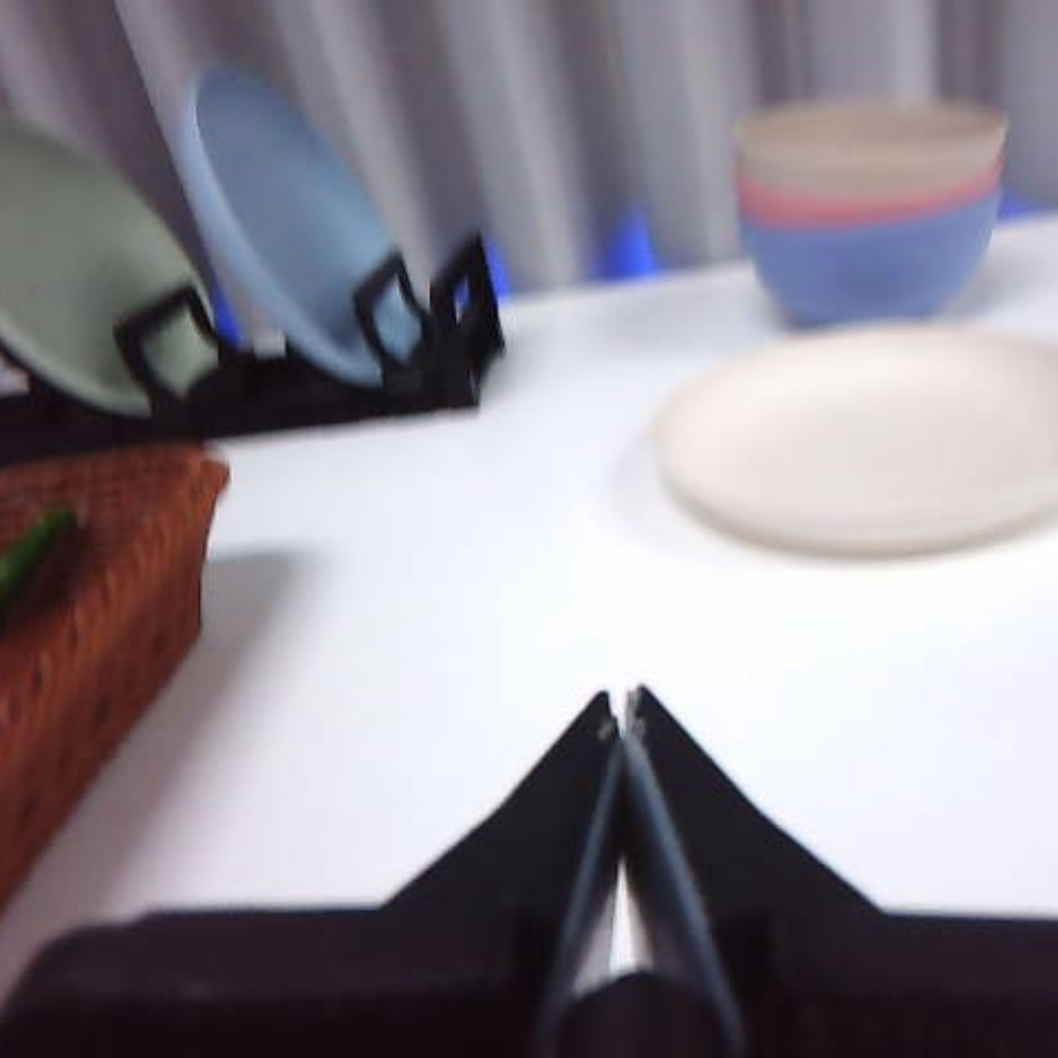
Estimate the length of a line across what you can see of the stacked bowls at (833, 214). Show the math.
Physical size ≈ 14.1 cm
Edges: (739, 214), (997, 214)
Size in pixels = 997 - 739 = 258 px
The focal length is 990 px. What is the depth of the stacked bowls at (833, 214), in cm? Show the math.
Depth = focal length × physical size / size in pixels = 990 × 14.1 / 258 = 54.1 cm
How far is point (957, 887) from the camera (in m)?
0.248
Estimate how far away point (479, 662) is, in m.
0.364
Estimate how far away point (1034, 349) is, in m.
0.463
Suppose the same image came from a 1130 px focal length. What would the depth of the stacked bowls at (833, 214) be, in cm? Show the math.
Depth = focal length × physical size / size in pixels = 1130 × 14.1 / 258 = 61.8 cm
